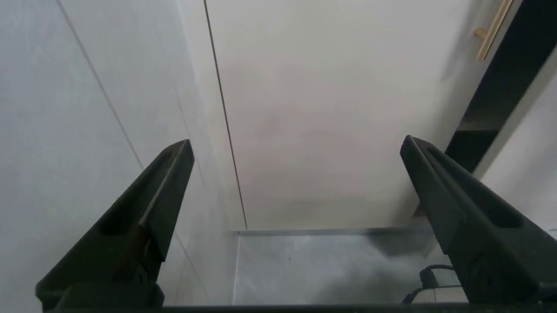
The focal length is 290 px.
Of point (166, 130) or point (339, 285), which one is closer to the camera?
point (166, 130)

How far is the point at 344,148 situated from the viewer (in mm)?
521

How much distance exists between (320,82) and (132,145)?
288 millimetres

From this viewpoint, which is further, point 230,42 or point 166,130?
point 230,42

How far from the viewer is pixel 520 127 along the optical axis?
0.499 meters

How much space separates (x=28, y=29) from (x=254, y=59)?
290 mm

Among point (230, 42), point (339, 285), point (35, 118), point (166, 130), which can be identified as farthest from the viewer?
point (339, 285)

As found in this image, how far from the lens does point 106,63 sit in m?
0.202

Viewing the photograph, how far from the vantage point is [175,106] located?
333 millimetres

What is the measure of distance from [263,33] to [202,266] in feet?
1.171

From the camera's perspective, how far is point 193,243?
408 mm

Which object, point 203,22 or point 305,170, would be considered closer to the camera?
point 203,22

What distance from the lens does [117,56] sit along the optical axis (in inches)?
8.49

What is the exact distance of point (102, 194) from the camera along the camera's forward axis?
19.6cm

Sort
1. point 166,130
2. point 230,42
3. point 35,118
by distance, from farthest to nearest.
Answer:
point 230,42 → point 166,130 → point 35,118

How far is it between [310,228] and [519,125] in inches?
18.80

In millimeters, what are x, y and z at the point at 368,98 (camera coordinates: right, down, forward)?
(144, -97, 448)

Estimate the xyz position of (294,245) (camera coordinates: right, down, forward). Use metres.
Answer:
(0.046, 0.229, 0.758)

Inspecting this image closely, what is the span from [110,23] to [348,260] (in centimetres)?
70.2

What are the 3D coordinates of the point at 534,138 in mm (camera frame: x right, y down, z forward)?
(479, -40, 519)

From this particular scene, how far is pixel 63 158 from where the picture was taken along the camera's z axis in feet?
0.531

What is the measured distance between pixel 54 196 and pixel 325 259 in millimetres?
669

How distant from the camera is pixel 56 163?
0.157 m
